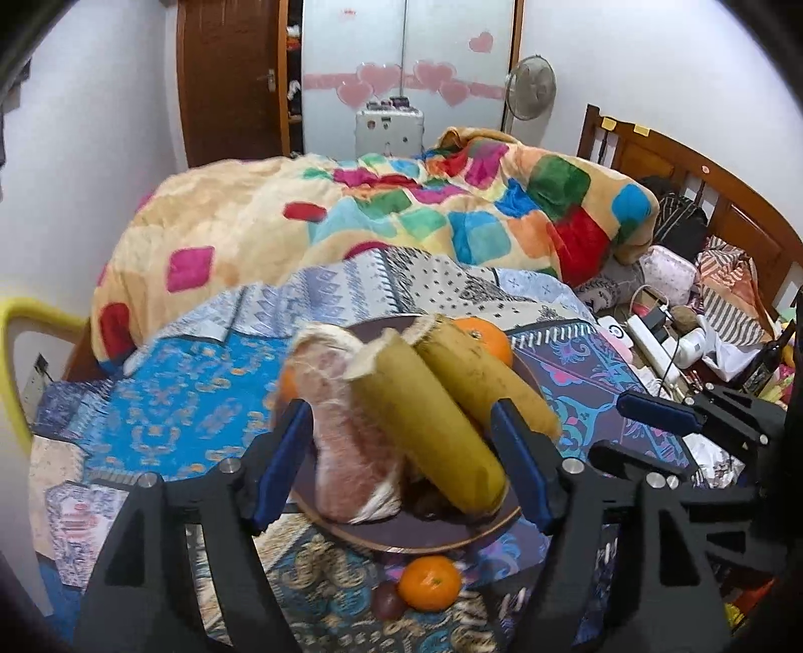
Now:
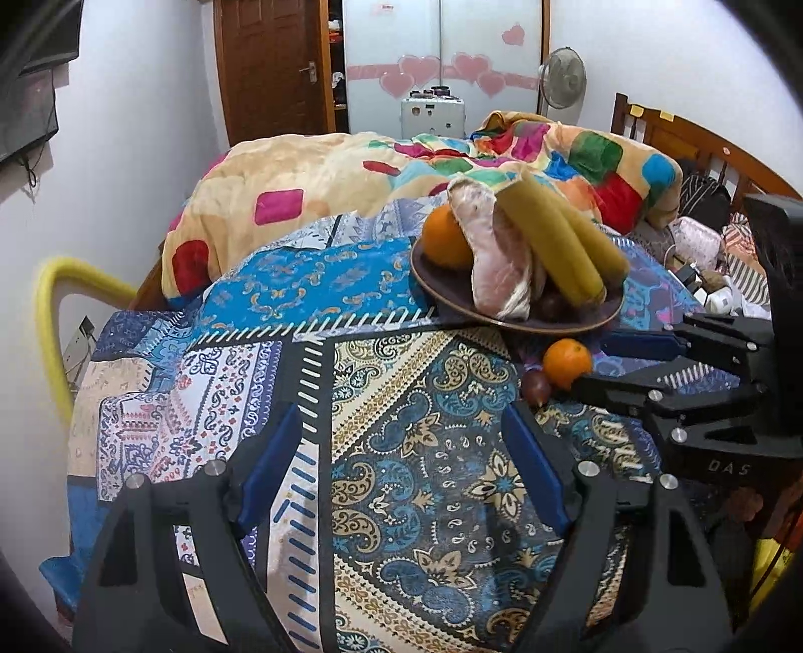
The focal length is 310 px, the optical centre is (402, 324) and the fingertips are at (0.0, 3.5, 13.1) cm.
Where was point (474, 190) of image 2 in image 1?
[327, 350]
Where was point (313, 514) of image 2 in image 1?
out of view
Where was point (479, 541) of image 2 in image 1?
out of view
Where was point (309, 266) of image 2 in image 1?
[184, 394]
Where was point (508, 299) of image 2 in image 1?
[364, 505]
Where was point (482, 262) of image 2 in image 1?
[329, 465]
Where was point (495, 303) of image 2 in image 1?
[346, 512]
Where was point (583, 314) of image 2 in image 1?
[472, 514]
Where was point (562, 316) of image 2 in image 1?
[445, 514]
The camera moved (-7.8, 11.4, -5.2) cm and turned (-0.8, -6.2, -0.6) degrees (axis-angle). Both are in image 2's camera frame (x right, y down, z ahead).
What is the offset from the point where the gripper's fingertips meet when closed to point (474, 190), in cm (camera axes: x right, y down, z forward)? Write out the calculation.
Match in image 1: (327, 350)
Lens distortion: too large to triangulate
Estimated depth ≈ 21.6 cm
Right of the camera ≈ 5.5 cm
Down from the camera ≈ -10.2 cm
Offset = (right, down, depth) - fingertips = (5.5, -10.2, 21.6) - (0.0, 3.5, 13.1) = (5.5, -13.7, 8.5) cm
Is that point where the fingertips would close? no
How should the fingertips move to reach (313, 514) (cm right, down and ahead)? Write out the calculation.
Match in image 1: out of view, so can't triangulate
Estimated depth ≈ 12.9 cm
Right of the camera ≈ -4.5 cm
Down from the camera ≈ 9.5 cm
Offset = (right, down, depth) - fingertips = (-4.5, 9.5, 12.9) - (0.0, 3.5, 13.1) = (-4.5, 6.0, -0.2) cm
Is that point where the fingertips would close? no
